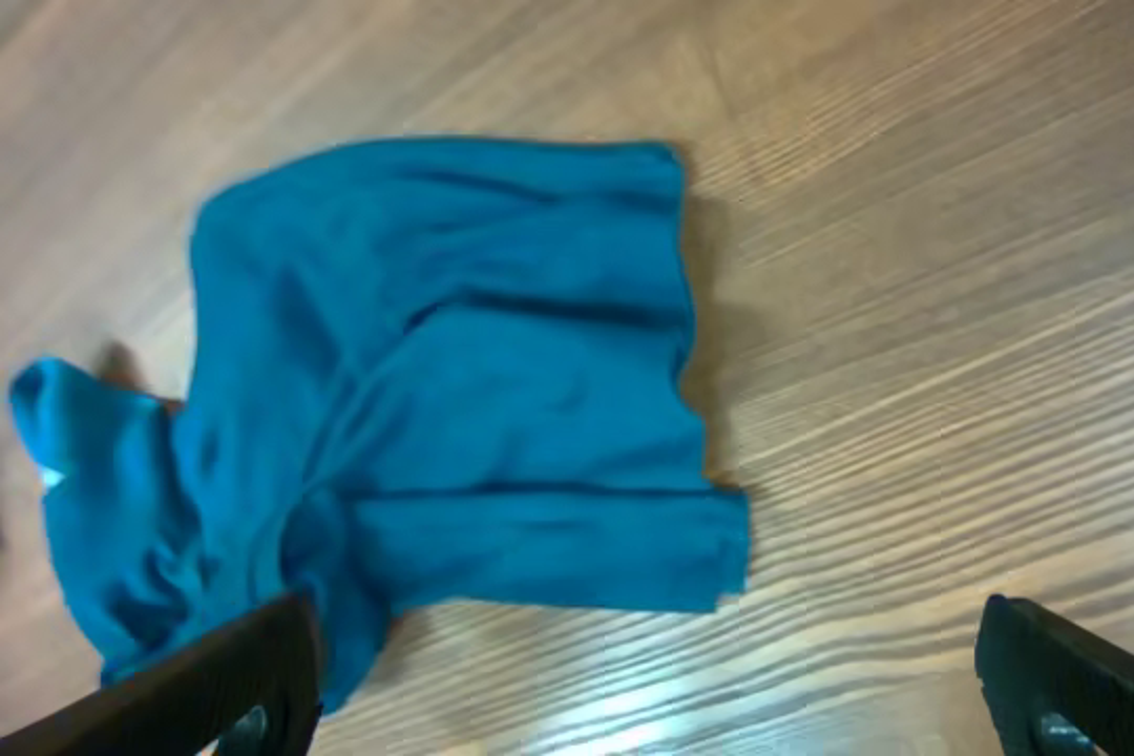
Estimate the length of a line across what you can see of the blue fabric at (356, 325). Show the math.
Physical size: about 28.9 cm
Opposite edges: (312, 157), (429, 604)
Size in pixels = sqrt((429 - 312)^2 + (604 - 157)^2) = 462 px
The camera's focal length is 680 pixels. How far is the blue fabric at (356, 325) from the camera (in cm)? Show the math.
Depth = focal length * physical size / size in pixels = 680 * 28.9 / 462 = 42.5 cm
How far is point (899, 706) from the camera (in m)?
0.372
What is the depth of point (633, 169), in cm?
36.4
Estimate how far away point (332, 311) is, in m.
0.434
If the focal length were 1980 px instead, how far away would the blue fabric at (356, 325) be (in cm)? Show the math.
Depth = focal length * physical size / size in pixels = 1980 * 28.9 / 462 = 123.9 cm
